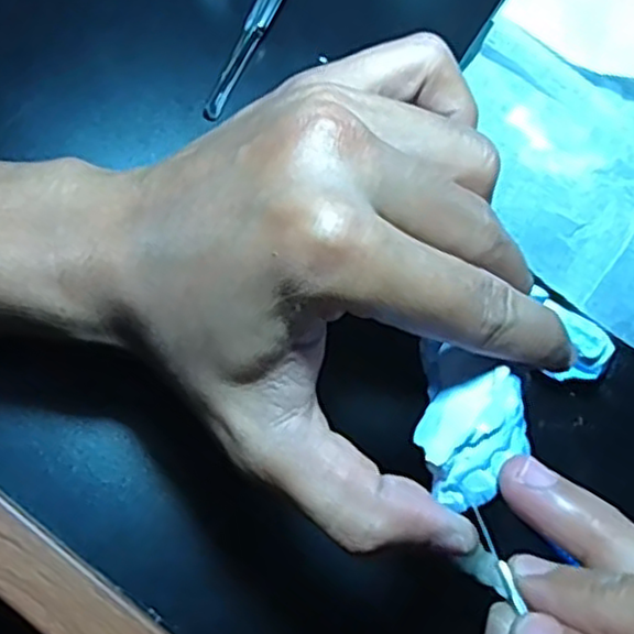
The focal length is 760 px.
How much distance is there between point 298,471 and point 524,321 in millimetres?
67

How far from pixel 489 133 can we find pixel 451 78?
0.301ft

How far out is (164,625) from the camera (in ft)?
0.826

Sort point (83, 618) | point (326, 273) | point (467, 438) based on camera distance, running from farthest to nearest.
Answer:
point (83, 618) → point (467, 438) → point (326, 273)

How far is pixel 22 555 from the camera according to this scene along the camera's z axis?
244 millimetres

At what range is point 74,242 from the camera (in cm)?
20.3

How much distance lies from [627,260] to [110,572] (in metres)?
0.218

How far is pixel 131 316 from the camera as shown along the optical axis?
0.204 meters

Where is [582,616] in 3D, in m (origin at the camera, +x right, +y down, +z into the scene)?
(0.055, 0.063, 0.171)

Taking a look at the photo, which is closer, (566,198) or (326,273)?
(326,273)

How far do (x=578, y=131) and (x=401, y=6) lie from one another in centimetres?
12.5

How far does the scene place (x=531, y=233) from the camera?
0.979 feet

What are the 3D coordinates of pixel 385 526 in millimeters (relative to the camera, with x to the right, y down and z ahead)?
(16, 51, 191)

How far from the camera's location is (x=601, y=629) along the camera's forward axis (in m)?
0.169

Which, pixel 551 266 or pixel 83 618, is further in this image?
pixel 551 266

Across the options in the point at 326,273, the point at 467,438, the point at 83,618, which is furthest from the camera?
the point at 83,618

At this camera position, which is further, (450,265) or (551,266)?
(551,266)

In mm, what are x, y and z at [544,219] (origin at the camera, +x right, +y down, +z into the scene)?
(86, -38, 299)

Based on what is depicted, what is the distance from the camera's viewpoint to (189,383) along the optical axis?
201 millimetres

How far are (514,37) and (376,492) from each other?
0.644ft

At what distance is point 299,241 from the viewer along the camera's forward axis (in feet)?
0.548

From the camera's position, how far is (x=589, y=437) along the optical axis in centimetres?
29.5
